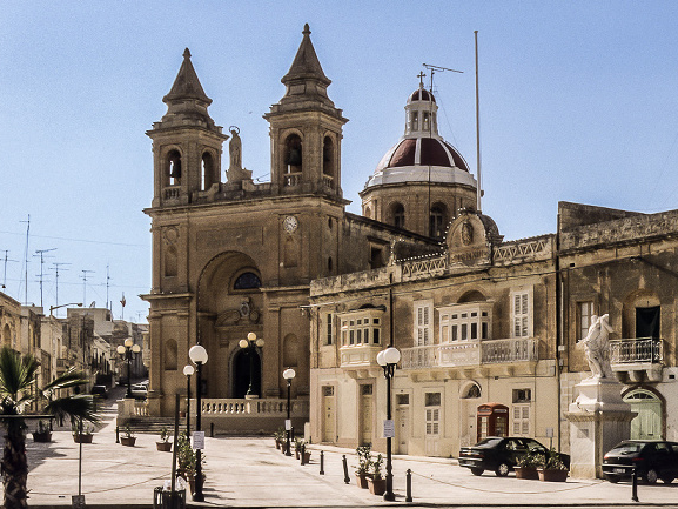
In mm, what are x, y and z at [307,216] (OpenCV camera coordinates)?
(-1519, -1800, 60682)

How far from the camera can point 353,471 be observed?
3744 cm

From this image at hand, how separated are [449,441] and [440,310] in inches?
187

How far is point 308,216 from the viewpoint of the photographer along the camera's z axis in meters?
60.7

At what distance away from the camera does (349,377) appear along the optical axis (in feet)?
172

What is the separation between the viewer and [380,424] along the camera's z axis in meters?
49.5

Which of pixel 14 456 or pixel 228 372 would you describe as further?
pixel 228 372

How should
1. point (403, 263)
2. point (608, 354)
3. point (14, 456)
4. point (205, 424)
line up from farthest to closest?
1. point (205, 424)
2. point (403, 263)
3. point (608, 354)
4. point (14, 456)

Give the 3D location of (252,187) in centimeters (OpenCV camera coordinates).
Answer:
(-431, -332, 6281)

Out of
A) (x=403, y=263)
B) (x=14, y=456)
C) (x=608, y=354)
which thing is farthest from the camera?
(x=403, y=263)

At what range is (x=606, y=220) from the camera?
44159 millimetres

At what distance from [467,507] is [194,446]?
6.71 meters

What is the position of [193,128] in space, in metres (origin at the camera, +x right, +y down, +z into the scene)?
(-7.40, -6.39, 64.48)

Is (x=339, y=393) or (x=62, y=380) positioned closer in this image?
(x=62, y=380)

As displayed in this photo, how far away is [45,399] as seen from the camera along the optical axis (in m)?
27.9

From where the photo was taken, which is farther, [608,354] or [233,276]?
[233,276]

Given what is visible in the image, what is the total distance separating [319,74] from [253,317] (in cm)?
1266

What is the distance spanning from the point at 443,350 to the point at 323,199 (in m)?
16.9

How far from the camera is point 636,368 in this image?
123 ft

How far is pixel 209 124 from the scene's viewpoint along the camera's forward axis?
66.2 metres

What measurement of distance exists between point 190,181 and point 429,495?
36970mm

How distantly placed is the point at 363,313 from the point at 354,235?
15.1 m

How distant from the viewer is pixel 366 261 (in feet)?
215
